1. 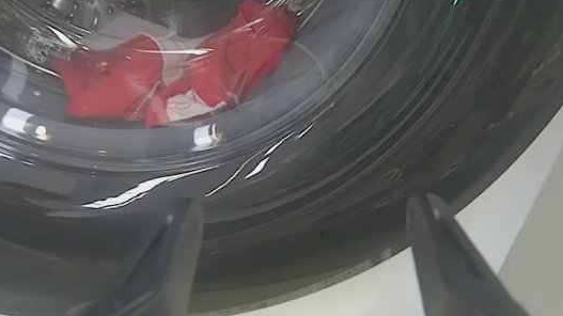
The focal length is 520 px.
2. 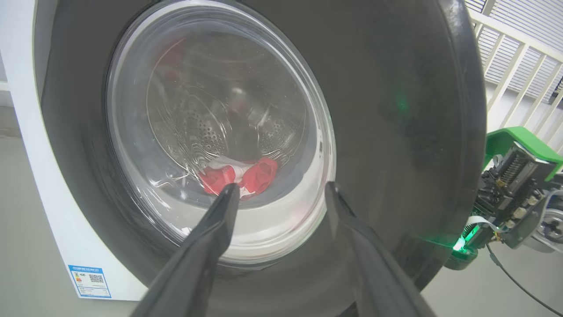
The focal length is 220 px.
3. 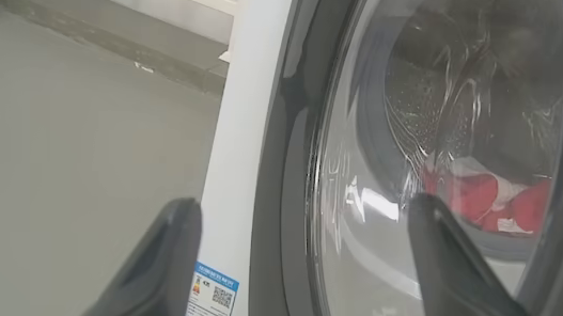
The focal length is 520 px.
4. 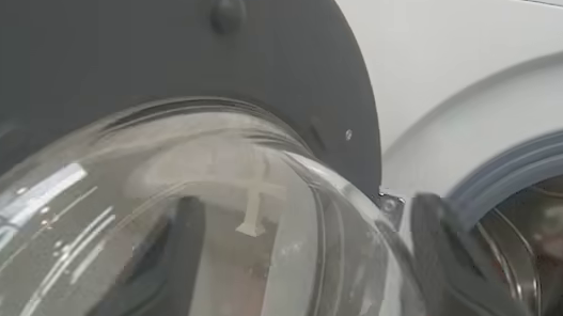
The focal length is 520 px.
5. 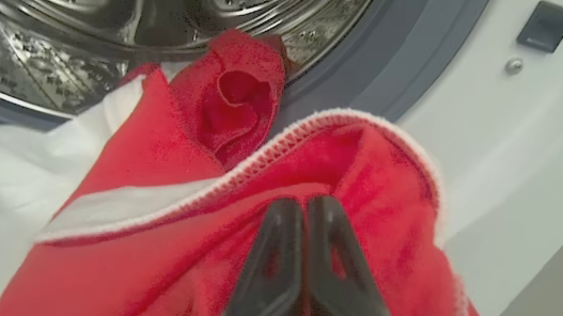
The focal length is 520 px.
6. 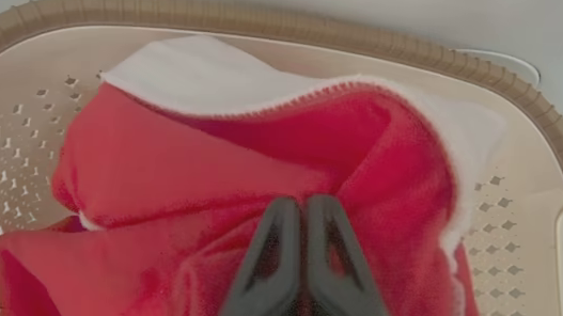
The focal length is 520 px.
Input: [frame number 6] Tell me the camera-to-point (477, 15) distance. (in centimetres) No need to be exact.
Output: Roughly 25 cm.
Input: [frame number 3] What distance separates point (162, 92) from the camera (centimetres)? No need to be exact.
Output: Roughly 155 cm.
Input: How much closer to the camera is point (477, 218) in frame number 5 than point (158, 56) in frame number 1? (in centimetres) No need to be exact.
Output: 7 cm.
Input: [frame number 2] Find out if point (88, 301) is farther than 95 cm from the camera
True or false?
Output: False.
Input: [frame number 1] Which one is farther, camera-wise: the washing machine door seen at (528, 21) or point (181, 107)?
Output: Point (181, 107).
